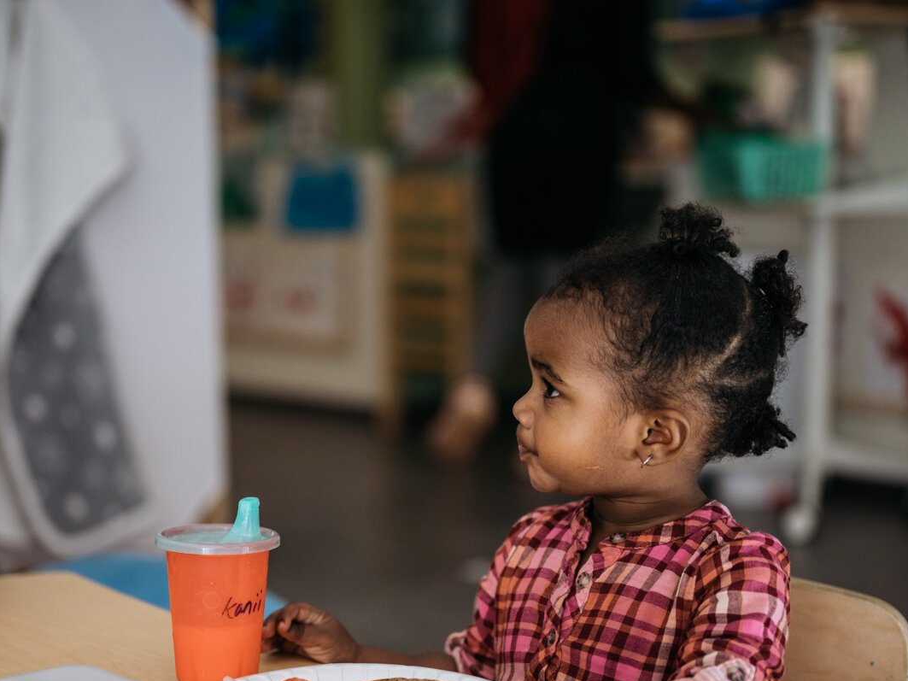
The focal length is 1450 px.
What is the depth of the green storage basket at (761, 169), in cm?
421.1
